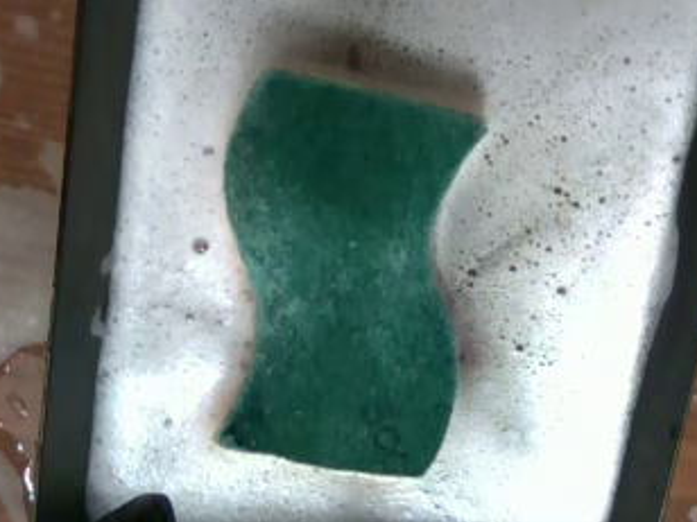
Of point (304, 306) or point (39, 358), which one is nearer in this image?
point (304, 306)

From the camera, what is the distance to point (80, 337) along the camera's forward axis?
23.8 cm

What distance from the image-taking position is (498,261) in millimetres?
239

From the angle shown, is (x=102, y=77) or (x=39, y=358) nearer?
(x=102, y=77)

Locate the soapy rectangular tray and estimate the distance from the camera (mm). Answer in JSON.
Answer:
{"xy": [589, 256], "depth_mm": 238}

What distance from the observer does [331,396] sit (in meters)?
0.23

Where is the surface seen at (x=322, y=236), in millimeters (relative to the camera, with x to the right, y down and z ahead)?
(-7, -7, 221)

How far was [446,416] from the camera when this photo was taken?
22.9 cm

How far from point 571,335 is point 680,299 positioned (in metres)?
0.04

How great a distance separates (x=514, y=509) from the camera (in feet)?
0.82

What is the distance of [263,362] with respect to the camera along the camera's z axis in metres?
0.23

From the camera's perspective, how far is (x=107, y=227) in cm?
23.5

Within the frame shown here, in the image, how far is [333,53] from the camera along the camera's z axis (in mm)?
230

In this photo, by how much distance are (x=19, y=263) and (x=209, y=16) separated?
98 millimetres

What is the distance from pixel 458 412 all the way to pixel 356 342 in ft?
0.16

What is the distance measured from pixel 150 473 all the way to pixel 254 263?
80mm

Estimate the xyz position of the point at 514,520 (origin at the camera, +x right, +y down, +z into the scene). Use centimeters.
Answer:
(5.8, 9.2, 25.1)

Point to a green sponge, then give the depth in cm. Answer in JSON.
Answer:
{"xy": [347, 267], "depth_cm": 22.2}
